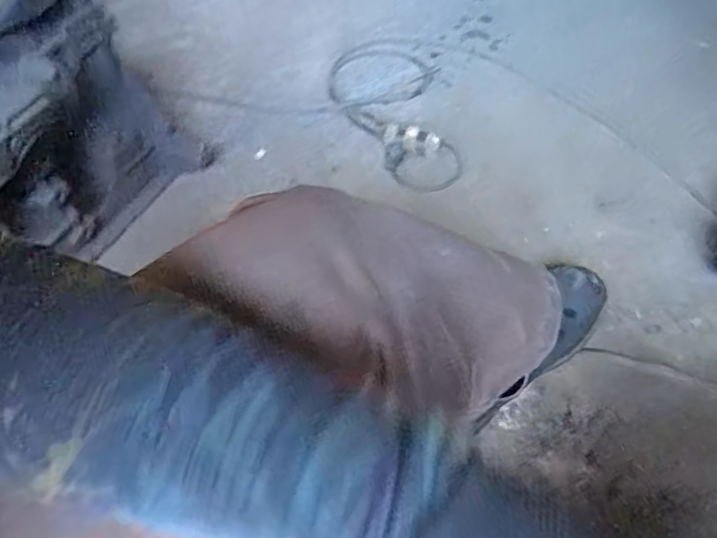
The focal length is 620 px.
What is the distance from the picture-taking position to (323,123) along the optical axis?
105.7cm

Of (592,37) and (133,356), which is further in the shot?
(592,37)

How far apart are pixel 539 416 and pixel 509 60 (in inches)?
26.51

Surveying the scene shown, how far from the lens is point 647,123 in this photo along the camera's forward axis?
101.3 centimetres

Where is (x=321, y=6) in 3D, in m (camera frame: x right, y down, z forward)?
(-0.073, -0.512, 1.206)

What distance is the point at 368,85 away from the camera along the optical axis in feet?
3.59

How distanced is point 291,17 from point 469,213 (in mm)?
575

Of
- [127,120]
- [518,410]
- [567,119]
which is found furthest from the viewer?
[567,119]

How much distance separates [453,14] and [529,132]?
33.8 cm

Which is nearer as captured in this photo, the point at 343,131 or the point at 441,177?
the point at 441,177

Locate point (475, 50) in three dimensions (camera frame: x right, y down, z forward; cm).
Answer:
(21.4, -39.9, 112.7)

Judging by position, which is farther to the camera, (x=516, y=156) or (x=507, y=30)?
(x=507, y=30)

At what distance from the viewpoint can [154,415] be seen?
210 millimetres

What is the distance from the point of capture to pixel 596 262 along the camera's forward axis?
33.72 inches

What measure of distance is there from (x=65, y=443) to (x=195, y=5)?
1.17 meters

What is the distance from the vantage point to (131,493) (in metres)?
0.21

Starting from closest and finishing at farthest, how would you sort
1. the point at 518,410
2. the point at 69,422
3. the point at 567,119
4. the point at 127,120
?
the point at 69,422, the point at 518,410, the point at 127,120, the point at 567,119

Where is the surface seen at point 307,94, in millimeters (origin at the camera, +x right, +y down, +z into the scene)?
(-89, -307, 1088)

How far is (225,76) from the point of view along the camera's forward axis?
1132mm

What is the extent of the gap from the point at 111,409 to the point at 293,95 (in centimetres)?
94.6

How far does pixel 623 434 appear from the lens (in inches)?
28.23

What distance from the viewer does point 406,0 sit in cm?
122.0

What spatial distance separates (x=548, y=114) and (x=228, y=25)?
0.63 meters
